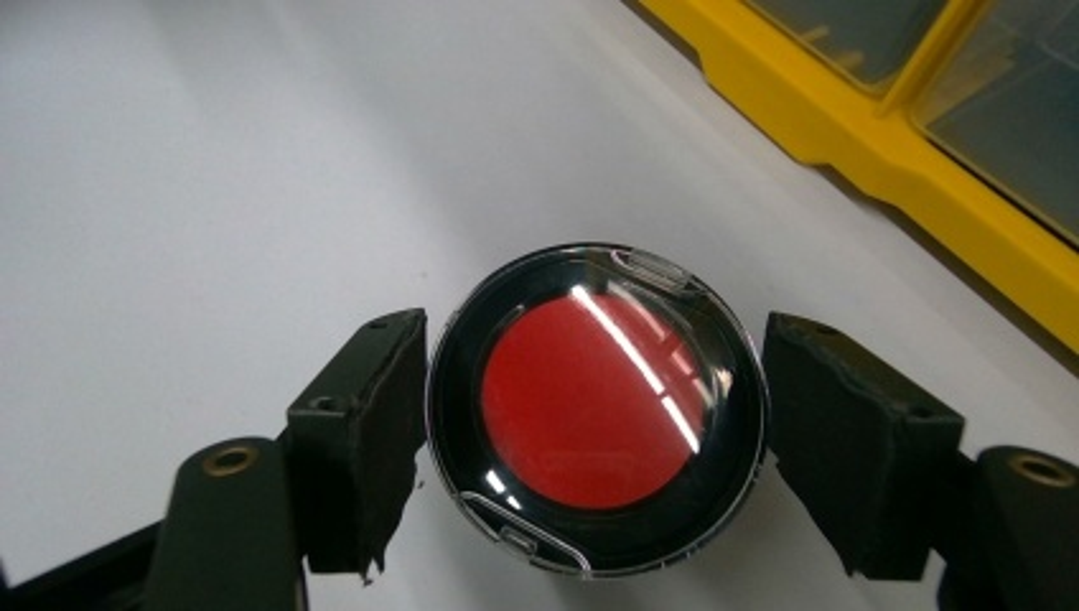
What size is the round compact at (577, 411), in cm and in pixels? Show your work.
Physical size ≈ 5.0 cm
Edge pixels: (428, 411), (767, 411)
Apparent size = 767 - 428 = 339 px
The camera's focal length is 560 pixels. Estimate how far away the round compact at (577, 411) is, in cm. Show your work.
Depth = focal length * physical size / apparent size = 560 * 5.0 / 339 = 8.3 cm
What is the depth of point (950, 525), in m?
0.065
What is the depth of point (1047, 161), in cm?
14.1
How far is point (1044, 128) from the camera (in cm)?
13.9
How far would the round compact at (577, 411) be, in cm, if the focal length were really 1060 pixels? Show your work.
Depth = focal length * physical size / apparent size = 1060 * 5.0 / 339 = 15.6 cm
